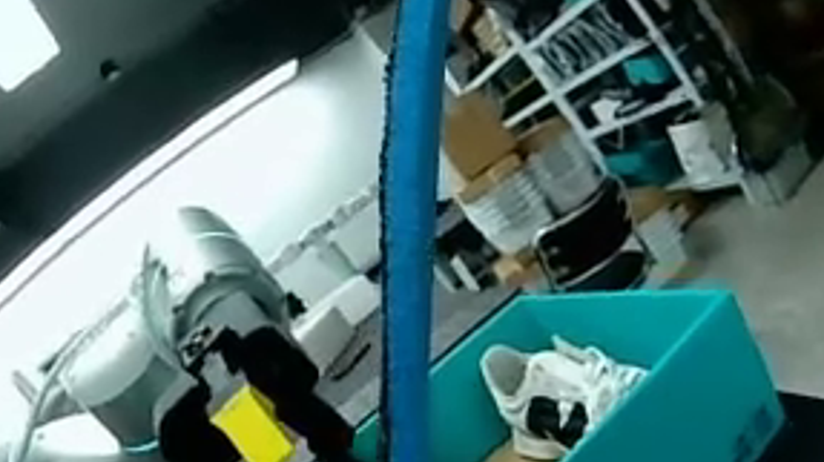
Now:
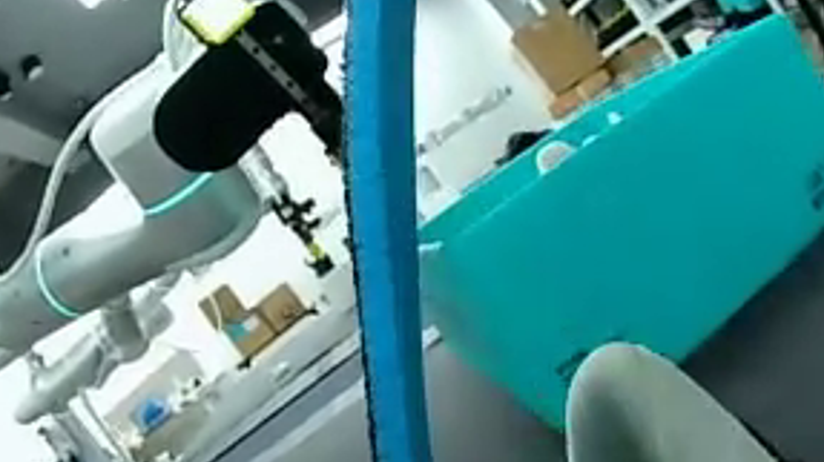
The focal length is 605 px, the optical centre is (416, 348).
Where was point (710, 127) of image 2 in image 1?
[655, 427]
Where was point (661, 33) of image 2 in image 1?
[568, 103]
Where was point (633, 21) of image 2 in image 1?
[540, 90]
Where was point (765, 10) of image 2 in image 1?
[673, 82]
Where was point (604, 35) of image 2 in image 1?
[511, 103]
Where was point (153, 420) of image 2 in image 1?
out of view
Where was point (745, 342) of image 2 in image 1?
out of view
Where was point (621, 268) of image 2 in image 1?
out of view
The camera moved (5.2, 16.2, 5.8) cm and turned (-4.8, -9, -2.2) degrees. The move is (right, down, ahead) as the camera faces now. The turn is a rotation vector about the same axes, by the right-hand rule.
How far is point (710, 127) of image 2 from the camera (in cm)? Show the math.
Same point in image 1: (655, 427)
Lens distortion: too large to triangulate
Estimated depth ≈ 31.1 cm
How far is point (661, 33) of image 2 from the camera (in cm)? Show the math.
Same point in image 1: (568, 103)
Lens distortion: too large to triangulate
Estimated depth ≈ 336.3 cm
